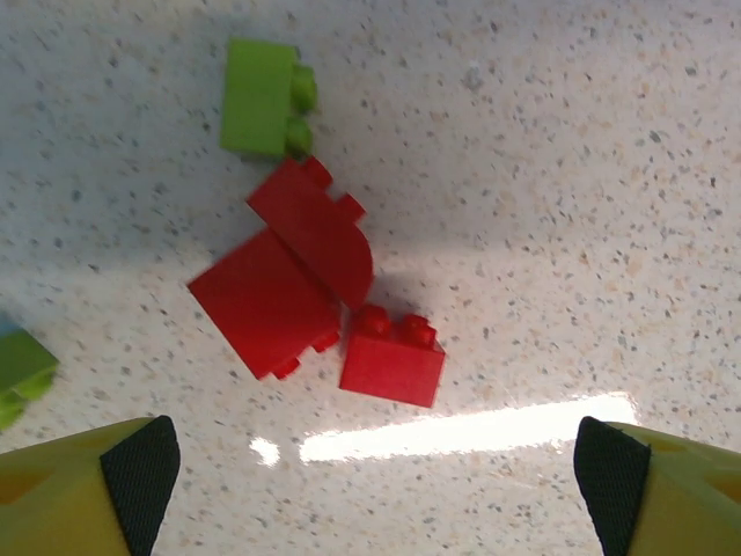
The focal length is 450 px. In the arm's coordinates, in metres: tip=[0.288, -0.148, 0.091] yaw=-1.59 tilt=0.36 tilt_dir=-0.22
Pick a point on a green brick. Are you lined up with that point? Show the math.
Green brick: pixel (269, 87)
Going straight down, the gripper lands at: (365, 366)
Error right in the image: about -0.028 m
Error up in the image: about 0.085 m
Image right, in the arm's axes = (cos(yaw), sin(yaw)) = (cos(-1.59), sin(-1.59)) = (-0.019, -1.000)
Image up, in the arm's axes = (-sin(yaw), cos(yaw)) = (1.000, -0.019)
Move = error right * image right + error up * image up = -0.028 * (-0.019, -1.000) + 0.085 * (1.000, -0.019) = (0.086, 0.026) m
Goal = tip + move = (0.288, -0.148) + (0.086, 0.026) = (0.374, -0.122) m
Distance to move = sqrt(0.086^2 + 0.026^2) = 0.090 m
Lined up (within 0.02 m)? 0.090 >= 0.02, so no
